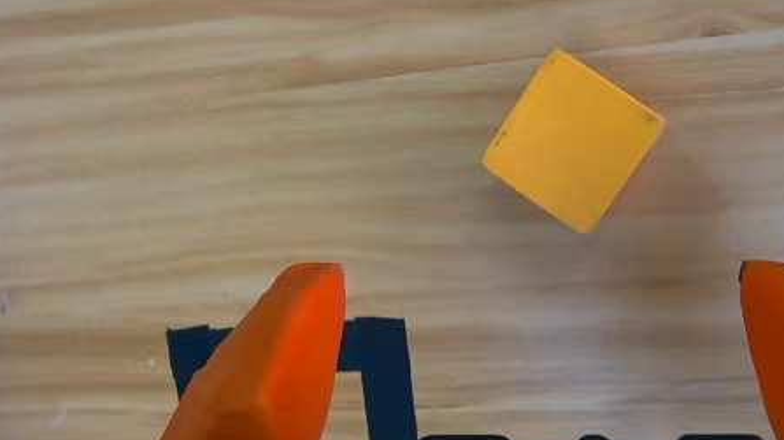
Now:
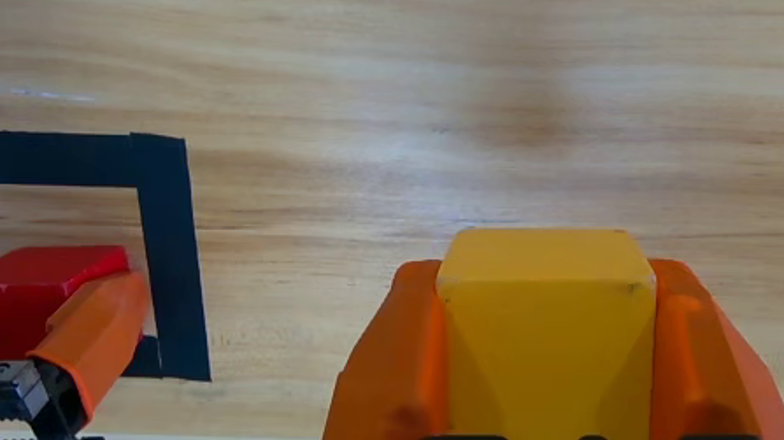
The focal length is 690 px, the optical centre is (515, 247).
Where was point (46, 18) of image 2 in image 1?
[286, 220]
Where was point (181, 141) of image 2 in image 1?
[401, 321]
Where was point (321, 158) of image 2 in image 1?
[537, 326]
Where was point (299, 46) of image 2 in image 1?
[509, 216]
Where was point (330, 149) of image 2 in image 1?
[545, 316]
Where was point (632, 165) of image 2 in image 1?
out of view
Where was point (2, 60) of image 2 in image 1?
[250, 262]
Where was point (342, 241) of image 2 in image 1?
[563, 413]
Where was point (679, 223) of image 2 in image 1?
out of view
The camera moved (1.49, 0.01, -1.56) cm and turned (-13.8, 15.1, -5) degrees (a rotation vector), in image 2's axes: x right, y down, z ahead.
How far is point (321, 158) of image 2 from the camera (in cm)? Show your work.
In image 1: (537, 326)
Lens distortion: small
Corrected for the turn = (537, 326) rotated by (13.8, -15.1, 5) degrees = (352, 152)
Parallax in x = 352 − 321 = 31 px
Pixels from centre = 352 − 515 = -163 px
Depth = (focal length × move right − pixels from centre × move ahead) ÷ parallax = (690 × 1.49 − (-163) × (-1.56)) ÷ 31 = (1028.1 − 254.28) ÷ 31 = 773.82 ÷ 31 = 25.0 cm
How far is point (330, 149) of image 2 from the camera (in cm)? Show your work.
In image 1: (545, 316)
Lens distortion: small
Corrected for the turn = (545, 316) rotated by (13.8, -15.1, 5) degrees = (361, 142)
Parallax in x = 361 − 330 = 31 px
Pixels from centre = 361 − 515 = -154 px
Depth = (focal length × move right − pixels from centre × move ahead) ÷ parallax = (690 × 1.49 − (-154) × (-1.56)) ÷ 31 = (1028.1 − 240.24) ÷ 31 = 787.86 ÷ 31 = 25.4 cm
